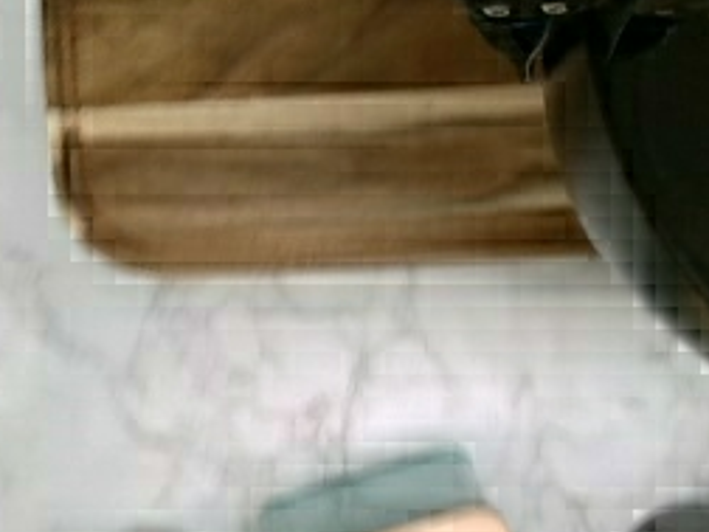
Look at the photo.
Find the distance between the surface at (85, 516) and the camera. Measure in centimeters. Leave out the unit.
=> 46.2
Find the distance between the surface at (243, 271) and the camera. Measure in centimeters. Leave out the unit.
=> 44.0
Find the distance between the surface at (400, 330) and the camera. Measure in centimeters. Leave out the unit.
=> 45.0
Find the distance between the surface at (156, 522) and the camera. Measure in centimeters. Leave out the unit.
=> 46.0
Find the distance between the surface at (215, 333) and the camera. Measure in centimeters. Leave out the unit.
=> 45.6
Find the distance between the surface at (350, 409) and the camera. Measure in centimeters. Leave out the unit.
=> 45.2
